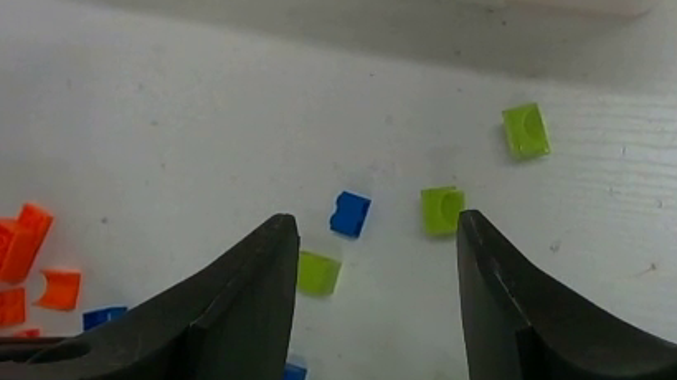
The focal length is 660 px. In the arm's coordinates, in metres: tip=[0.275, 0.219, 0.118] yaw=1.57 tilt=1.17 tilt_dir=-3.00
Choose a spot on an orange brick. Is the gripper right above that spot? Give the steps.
Orange brick: at (9, 303)
Where the gripper would land: (471, 263)
Offset right in the picture: about -0.213 m
Offset up in the picture: about -0.010 m
Picture right, in the arm's axes = (cos(yaw), sin(yaw)) = (cos(1.57), sin(1.57)) = (0.001, 1.000)
Picture up, in the arm's axes = (-sin(yaw), cos(yaw)) = (-1.000, 0.001)
Move = offset right * picture right + offset up * picture up = -0.213 * (0.001, 1.000) + (-0.010) * (-1.000, 0.001) = (0.010, -0.213) m
Target = tip + move = (0.275, 0.219) + (0.010, -0.213) = (0.285, 0.006) m
Length of the move = sqrt(0.010^2 + (-0.213)^2) = 0.213 m
Lined up (within 0.02 m)? 0.213 >= 0.02, so no
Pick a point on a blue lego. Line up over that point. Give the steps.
Blue lego: at (350, 215)
Where the gripper would land: (471, 263)
Offset right in the picture: about -0.044 m
Offset up in the picture: about 0.019 m
Picture right, in the arm's axes = (cos(yaw), sin(yaw)) = (cos(1.57), sin(1.57)) = (0.001, 1.000)
Picture up, in the arm's axes = (-sin(yaw), cos(yaw)) = (-1.000, 0.001)
Move = offset right * picture right + offset up * picture up = -0.044 * (0.001, 1.000) + 0.019 * (-1.000, 0.001) = (-0.019, -0.044) m
Target = tip + move = (0.275, 0.219) + (-0.019, -0.044) = (0.256, 0.175) m
Length of the move = sqrt((-0.019)^2 + (-0.044)^2) = 0.048 m
Lined up before the move (within 0.02 m)? 0.048 >= 0.02, so no
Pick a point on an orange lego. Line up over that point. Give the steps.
Orange lego: at (63, 281)
Where the gripper would land: (471, 263)
Offset right in the picture: about -0.184 m
Offset up in the picture: about -0.001 m
Picture right, in the arm's axes = (cos(yaw), sin(yaw)) = (cos(1.57), sin(1.57)) = (0.001, 1.000)
Picture up, in the arm's axes = (-sin(yaw), cos(yaw)) = (-1.000, 0.001)
Move = offset right * picture right + offset up * picture up = -0.184 * (0.001, 1.000) + (-0.001) * (-1.000, 0.001) = (0.001, -0.184) m
Target = tip + move = (0.275, 0.219) + (0.001, -0.184) = (0.276, 0.035) m
Length of the move = sqrt(0.001^2 + (-0.184)^2) = 0.184 m
Lined up before the move (within 0.02 m)? 0.184 >= 0.02, so no
